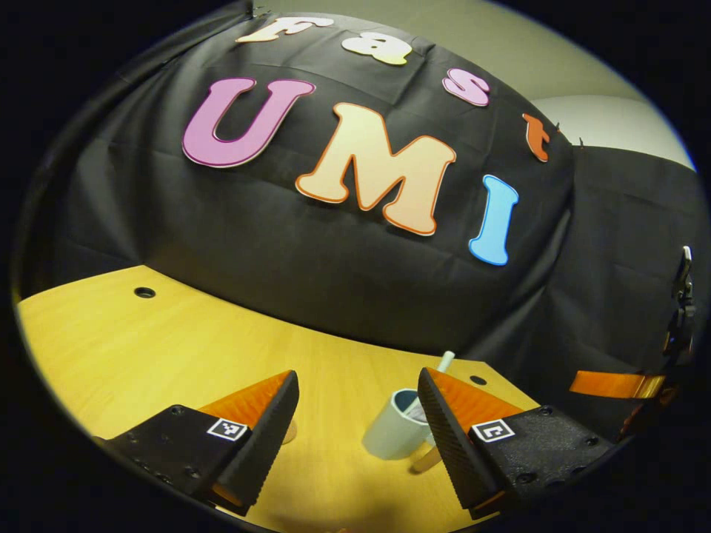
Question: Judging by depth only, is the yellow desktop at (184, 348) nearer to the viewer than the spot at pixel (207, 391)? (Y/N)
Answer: N

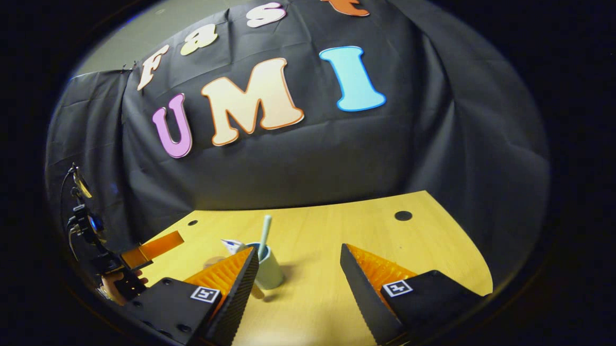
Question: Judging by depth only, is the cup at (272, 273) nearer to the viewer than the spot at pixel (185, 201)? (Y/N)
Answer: Y

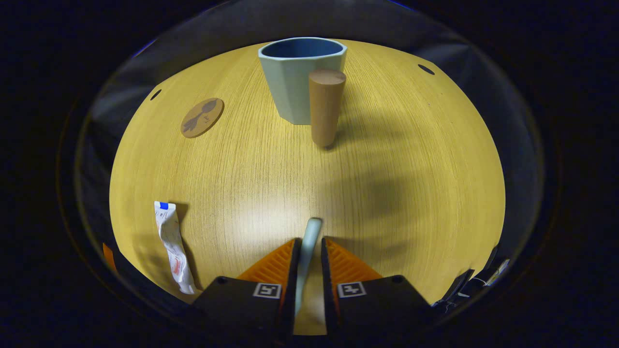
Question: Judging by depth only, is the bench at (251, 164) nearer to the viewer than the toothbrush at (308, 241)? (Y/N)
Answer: N

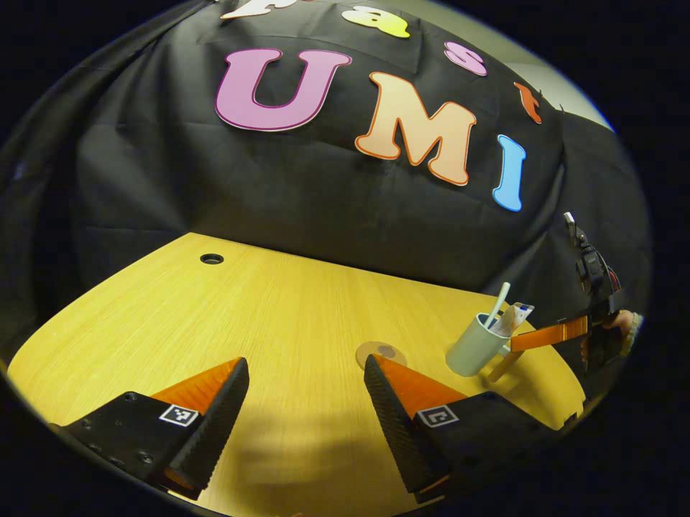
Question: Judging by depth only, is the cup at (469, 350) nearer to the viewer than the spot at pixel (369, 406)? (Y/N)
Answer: N

